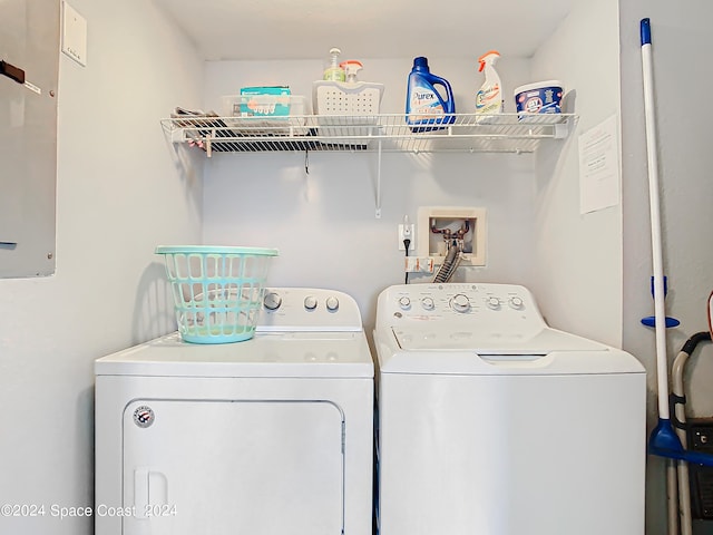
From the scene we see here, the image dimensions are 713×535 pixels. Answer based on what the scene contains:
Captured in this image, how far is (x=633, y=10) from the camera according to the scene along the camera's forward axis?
1205mm

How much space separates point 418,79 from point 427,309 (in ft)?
2.88

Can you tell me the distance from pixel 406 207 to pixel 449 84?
54cm

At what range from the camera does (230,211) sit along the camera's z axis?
189cm

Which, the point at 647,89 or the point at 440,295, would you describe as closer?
the point at 647,89

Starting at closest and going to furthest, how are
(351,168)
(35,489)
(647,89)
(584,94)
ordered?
(35,489) → (647,89) → (584,94) → (351,168)

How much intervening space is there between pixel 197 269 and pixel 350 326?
2.27 feet

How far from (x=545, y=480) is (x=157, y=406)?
1.00 meters

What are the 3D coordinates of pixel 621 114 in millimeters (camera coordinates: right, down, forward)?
(789, -457, 1208)

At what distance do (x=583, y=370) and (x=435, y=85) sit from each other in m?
1.21

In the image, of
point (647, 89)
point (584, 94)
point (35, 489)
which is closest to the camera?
point (35, 489)

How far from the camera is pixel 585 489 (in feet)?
3.35

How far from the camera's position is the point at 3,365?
85cm

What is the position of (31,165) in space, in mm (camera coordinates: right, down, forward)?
(-717, -225, 895)

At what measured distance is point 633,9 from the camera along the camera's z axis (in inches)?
47.5

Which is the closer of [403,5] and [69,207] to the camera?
[69,207]

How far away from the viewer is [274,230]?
1880 mm

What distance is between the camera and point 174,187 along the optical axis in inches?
62.9

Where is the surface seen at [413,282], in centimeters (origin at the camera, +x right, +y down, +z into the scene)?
(26, 7, 184)

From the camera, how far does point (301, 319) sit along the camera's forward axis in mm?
1591

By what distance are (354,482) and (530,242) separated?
1.32 meters

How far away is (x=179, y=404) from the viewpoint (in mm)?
1032

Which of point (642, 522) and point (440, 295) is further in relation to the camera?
point (440, 295)
